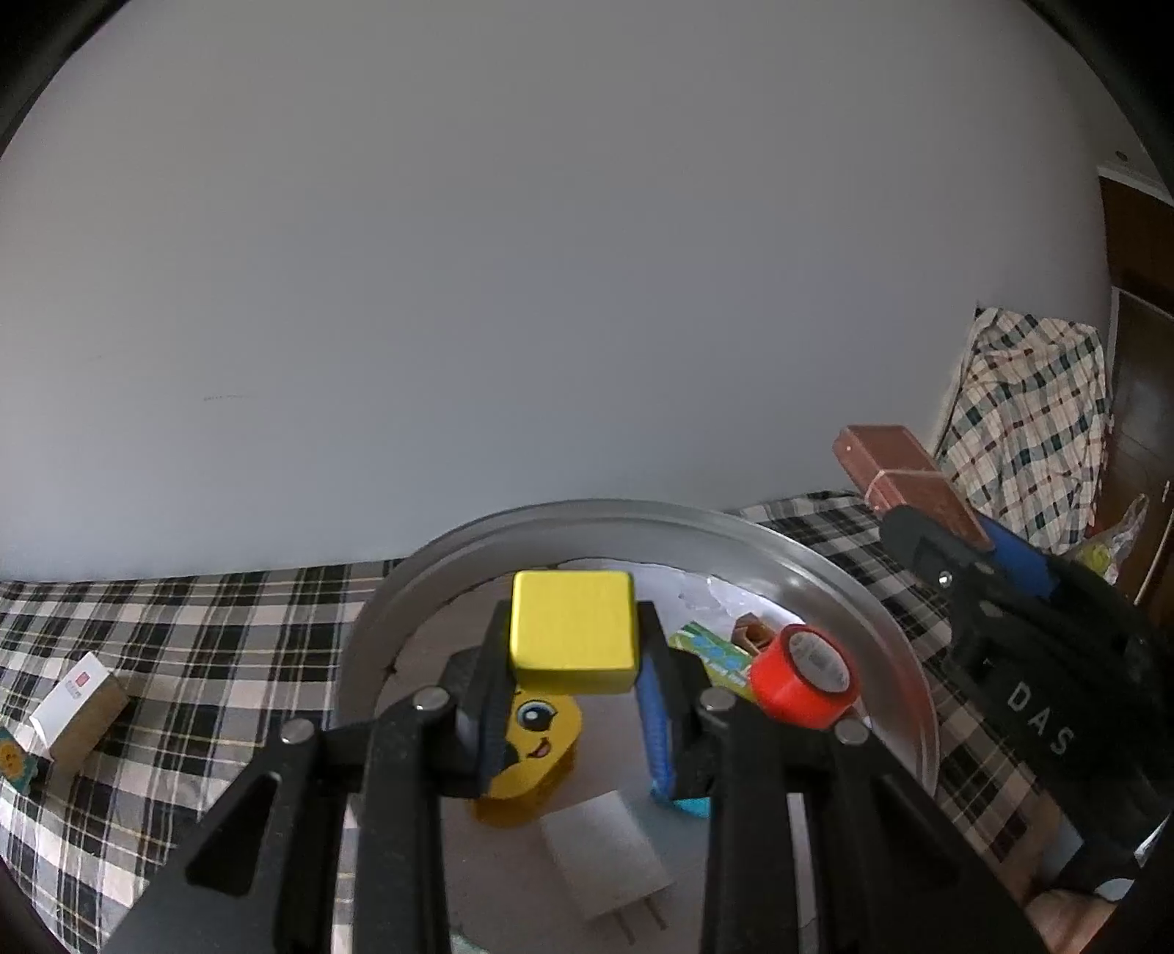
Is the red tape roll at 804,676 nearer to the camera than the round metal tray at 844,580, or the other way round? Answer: I'd say the red tape roll.
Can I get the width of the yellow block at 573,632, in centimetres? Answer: It's about 2.9 cm across.
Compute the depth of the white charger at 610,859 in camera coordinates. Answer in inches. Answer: 4.9 in from the camera.
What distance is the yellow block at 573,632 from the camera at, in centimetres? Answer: Close to 9.7 cm.
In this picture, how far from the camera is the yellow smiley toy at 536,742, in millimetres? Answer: It's 160 mm away.
